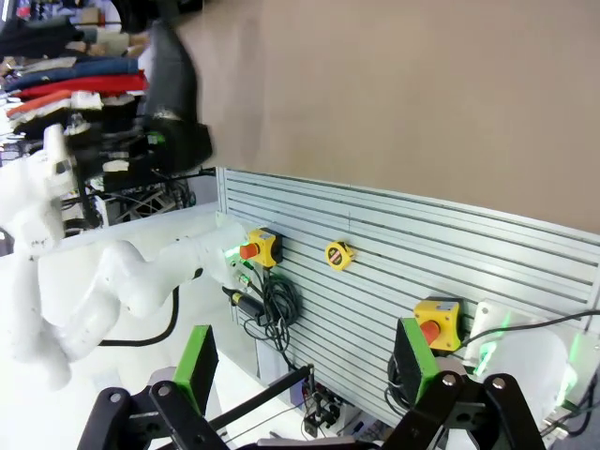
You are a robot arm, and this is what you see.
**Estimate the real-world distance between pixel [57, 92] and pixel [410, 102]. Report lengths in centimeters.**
166.3

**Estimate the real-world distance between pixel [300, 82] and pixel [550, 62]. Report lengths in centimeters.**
36.9

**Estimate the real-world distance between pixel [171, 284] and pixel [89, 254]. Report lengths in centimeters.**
114.8

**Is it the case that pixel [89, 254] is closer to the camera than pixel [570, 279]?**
nope

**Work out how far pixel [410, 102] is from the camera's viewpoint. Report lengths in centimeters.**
38.5

